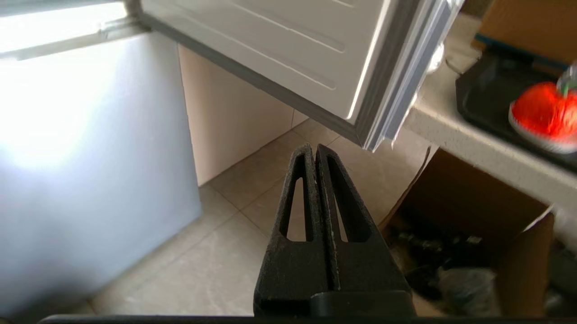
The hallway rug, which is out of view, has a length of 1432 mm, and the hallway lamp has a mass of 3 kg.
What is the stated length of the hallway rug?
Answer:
1432 mm
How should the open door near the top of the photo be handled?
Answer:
It should be swung gently along its hinge so that it does not strike the nearby counter.
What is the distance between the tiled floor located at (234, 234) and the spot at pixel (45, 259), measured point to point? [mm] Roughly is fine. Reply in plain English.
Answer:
About 597 mm, straight-line.
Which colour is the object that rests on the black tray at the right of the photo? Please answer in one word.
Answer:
Red
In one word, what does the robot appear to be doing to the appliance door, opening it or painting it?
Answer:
Opening
